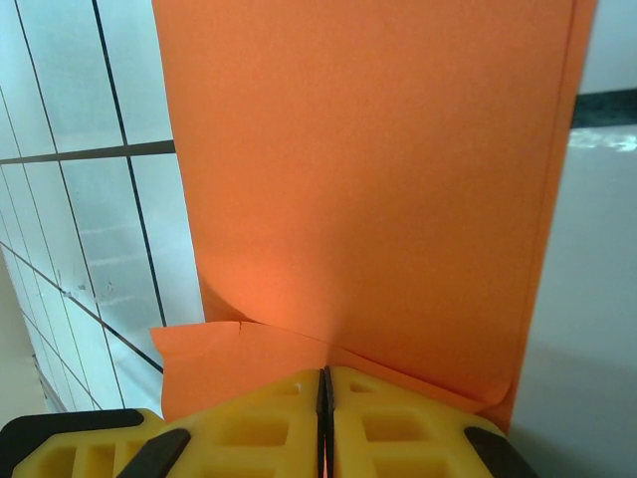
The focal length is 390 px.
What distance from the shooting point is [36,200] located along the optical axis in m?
0.283

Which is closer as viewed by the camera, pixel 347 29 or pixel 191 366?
pixel 347 29

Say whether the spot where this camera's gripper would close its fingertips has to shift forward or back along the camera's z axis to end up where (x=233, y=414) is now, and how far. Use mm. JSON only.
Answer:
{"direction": "back", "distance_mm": 25}

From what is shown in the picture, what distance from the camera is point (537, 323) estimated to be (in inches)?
2.27

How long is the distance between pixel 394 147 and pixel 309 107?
0.021 m

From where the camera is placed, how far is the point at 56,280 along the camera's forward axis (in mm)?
310

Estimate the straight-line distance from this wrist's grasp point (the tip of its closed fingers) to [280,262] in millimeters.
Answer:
32

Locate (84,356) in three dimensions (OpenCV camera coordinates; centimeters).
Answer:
(-18.6, 9.0, 31.0)

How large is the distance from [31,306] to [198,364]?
0.456 meters

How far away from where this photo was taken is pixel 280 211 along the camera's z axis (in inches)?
3.57

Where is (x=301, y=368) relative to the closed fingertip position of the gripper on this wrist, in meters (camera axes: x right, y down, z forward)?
(-0.006, -0.002, 0.007)

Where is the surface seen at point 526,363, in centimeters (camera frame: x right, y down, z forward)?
(3.2, 1.9, 6.0)

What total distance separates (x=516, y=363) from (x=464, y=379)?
11 millimetres

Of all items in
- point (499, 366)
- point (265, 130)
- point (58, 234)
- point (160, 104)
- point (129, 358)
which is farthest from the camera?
point (58, 234)

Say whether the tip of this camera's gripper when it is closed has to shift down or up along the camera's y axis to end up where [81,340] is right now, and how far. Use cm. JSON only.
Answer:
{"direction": "down", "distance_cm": 4.1}

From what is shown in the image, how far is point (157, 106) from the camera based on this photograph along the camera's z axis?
120 millimetres

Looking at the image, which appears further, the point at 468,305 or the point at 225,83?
the point at 225,83

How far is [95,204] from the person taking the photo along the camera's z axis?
7.44 inches

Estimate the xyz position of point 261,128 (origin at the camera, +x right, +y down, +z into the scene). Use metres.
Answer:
(-0.013, -0.026, 0.088)

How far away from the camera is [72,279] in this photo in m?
0.267

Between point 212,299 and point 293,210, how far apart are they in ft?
0.172

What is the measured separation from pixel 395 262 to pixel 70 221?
226 millimetres

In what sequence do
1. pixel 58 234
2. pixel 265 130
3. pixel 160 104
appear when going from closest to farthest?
pixel 265 130
pixel 160 104
pixel 58 234

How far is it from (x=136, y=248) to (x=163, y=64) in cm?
8.3

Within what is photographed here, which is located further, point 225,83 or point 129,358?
point 129,358

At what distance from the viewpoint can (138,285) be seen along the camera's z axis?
174 mm

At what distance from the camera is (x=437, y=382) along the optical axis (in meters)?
0.074
